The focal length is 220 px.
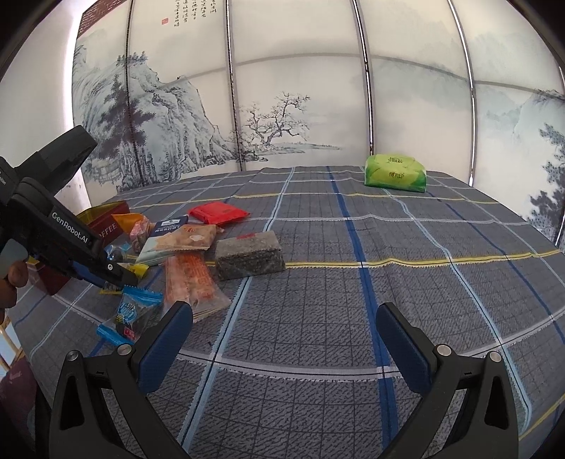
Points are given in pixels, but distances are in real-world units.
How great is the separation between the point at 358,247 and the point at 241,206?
0.724 ft

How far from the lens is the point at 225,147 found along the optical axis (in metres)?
0.77

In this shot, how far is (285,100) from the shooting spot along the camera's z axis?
660mm

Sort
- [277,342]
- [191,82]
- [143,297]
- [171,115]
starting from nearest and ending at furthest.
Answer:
[277,342] < [143,297] < [191,82] < [171,115]

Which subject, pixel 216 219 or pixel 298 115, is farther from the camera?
pixel 298 115

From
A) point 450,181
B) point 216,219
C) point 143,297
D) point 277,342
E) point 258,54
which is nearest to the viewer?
point 277,342

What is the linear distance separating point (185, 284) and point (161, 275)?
0.214ft

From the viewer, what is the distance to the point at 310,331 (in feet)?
0.44

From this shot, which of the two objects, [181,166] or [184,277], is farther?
[181,166]

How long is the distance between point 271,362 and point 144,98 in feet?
3.42

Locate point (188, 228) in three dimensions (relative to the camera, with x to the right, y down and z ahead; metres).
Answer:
(-0.101, -0.011, 0.217)

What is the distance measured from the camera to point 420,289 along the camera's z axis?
0.15 m

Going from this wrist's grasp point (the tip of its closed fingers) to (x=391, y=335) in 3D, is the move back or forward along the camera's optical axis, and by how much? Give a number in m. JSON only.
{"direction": "back", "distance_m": 0.044}

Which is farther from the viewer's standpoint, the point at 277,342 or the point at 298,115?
the point at 298,115

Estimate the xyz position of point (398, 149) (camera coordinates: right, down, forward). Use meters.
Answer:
(0.424, -0.331, 0.667)

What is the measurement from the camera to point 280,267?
19.6 cm

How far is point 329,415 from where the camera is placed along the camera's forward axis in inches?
3.24

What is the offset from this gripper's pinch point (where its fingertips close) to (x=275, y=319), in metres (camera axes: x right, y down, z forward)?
(-0.007, 0.020, 0.019)

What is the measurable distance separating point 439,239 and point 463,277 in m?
0.07

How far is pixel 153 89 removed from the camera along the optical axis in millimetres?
629

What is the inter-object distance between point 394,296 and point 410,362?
3.75 inches

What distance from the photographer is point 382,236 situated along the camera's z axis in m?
0.24

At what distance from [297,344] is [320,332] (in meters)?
0.02

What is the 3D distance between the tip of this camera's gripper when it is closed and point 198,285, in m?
0.07

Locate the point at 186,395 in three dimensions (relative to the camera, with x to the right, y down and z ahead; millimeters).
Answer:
(-57, 92, 94)

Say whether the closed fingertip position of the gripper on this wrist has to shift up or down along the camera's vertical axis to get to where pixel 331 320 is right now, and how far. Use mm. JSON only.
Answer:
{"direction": "down", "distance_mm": 19}

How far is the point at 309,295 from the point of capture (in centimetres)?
16.5
